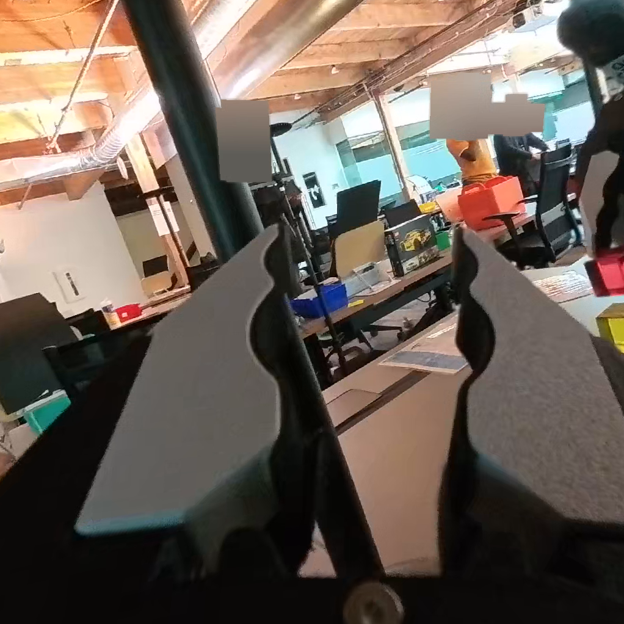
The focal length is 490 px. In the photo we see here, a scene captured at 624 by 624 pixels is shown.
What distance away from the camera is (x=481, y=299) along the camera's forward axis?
99 mm

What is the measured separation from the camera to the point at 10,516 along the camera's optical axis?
7.1 cm

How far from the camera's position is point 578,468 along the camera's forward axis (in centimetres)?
6.6

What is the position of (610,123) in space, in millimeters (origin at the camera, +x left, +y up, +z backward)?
(-223, 141, -329)

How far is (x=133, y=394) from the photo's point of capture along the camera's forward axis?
86 millimetres

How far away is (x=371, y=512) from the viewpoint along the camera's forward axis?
1.848ft

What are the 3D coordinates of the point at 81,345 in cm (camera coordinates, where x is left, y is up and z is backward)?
(60.7, -8.0, -144.8)

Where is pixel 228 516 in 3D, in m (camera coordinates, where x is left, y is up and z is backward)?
(0.010, -0.027, -0.069)

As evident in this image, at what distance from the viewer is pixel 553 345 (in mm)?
86

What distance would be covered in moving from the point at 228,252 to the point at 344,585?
21.9cm

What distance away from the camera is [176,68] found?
0.798 ft

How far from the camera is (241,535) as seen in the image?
6.5cm

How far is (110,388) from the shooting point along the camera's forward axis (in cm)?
8.8
